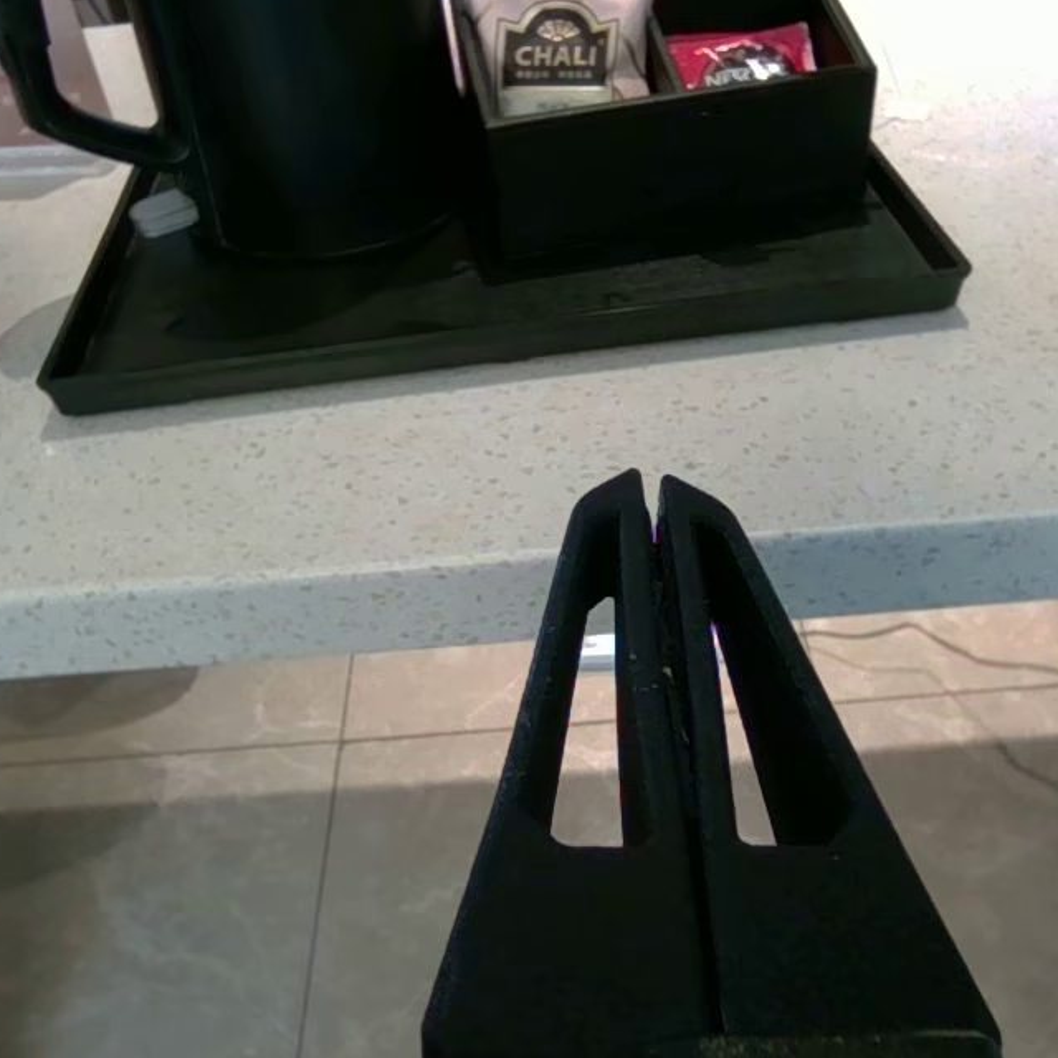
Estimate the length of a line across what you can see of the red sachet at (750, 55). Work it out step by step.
True size ≈ 6.2 cm
Opposite edges: (674, 64), (810, 49)
Apparent size = sqrt((810 - 674)^2 + (64 - 49)^2) = 137 px
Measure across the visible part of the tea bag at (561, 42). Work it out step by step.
True size ≈ 7.4 cm
Opposite edges: (477, 39), (644, 45)
Apparent size = sqrt((644 - 477)^2 + (45 - 39)^2) = 167 px
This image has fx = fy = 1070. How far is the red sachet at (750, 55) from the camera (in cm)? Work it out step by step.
Distance = focal length * true size / apparent size = 1070 * 6.2 / 137 = 48.4 cm
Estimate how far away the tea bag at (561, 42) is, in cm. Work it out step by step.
Distance = focal length * true size / apparent size = 1070 * 7.4 / 167 = 47.4 cm
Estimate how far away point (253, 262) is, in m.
0.48
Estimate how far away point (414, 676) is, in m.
1.27
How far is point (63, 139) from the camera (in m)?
0.43
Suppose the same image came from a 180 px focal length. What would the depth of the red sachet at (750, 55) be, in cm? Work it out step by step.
Distance = focal length * true size / apparent size = 180 * 6.2 / 137 = 8.1 cm
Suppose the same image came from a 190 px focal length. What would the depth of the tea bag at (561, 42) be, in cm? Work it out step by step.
Distance = focal length * true size / apparent size = 190 * 7.4 / 167 = 8.4 cm
